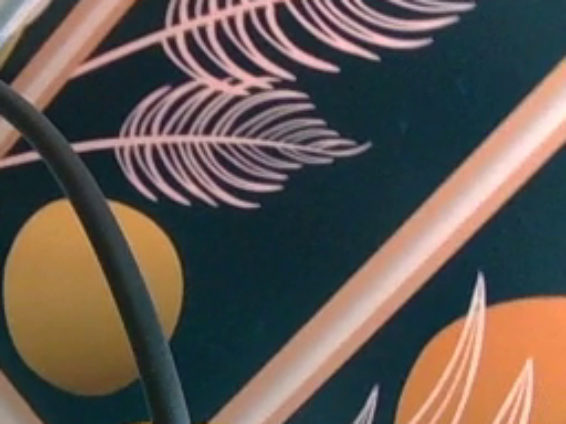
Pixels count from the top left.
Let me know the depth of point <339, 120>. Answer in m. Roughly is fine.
0.72 metres
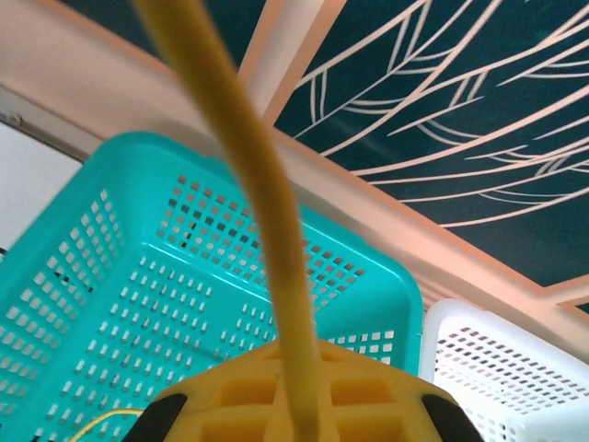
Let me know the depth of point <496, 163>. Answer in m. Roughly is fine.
0.26 metres
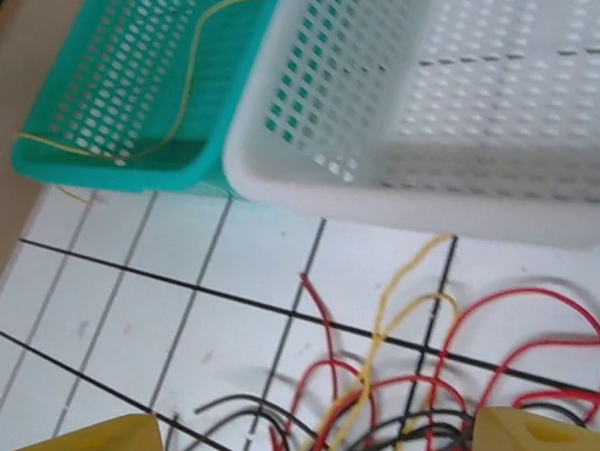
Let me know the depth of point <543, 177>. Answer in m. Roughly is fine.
0.32 metres
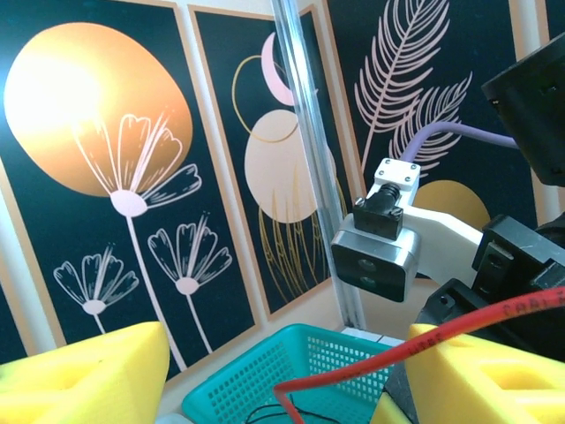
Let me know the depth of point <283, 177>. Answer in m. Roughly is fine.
0.77 metres
